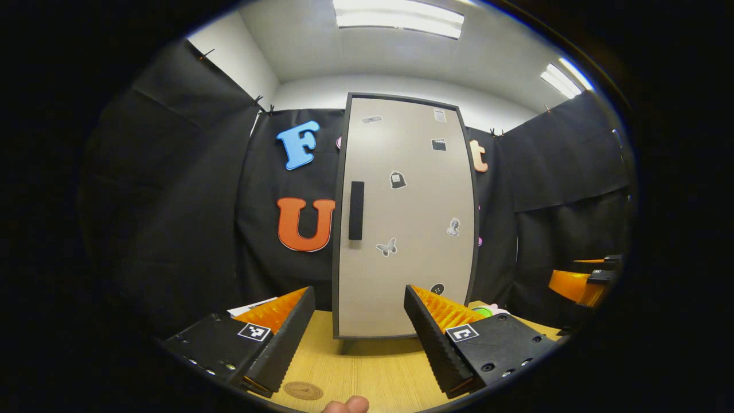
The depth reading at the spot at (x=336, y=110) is 106 cm.
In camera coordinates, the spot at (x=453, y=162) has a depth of 45 cm.
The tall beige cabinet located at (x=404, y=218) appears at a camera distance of 42 cm.
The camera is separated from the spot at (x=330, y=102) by 119 cm.
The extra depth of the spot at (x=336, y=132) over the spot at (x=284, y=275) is 25 cm.
